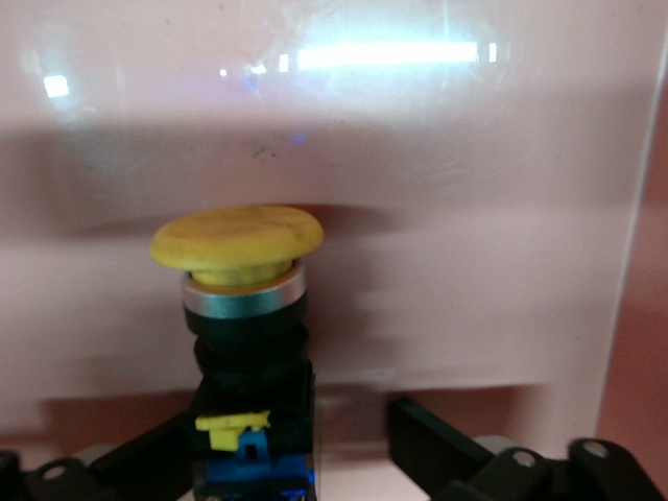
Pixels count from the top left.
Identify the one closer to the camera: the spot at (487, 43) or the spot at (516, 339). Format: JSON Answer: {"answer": "spot at (487, 43)"}
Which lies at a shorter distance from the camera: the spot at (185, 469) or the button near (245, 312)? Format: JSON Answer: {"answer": "button near (245, 312)"}
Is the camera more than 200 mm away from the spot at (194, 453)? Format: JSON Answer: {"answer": false}
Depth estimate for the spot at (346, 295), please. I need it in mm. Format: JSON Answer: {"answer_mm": 122}
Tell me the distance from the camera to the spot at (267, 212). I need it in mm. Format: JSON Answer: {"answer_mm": 106}
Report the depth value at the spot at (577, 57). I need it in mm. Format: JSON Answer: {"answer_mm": 104}
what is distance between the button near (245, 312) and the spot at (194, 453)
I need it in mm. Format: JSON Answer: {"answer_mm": 40}
